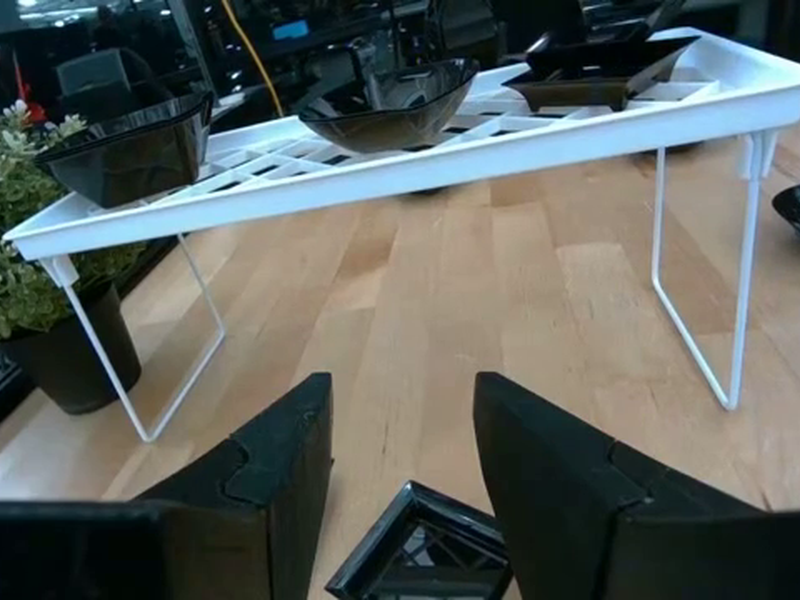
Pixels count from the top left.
Along the viewing direction, how far away is the small square black plate at (427, 555)? Tell me briefly.
The small square black plate at (427, 555) sits about 227 mm away.
You're trying to reach the small square black plate at (427, 555). Move left or right? Tell me briefly.
Looks like right.
In the gripper frame, how far must I translate up or down so I'm aligned with the small square black plate at (427, 555)? Tell me briefly.
I'd say 121 mm down.
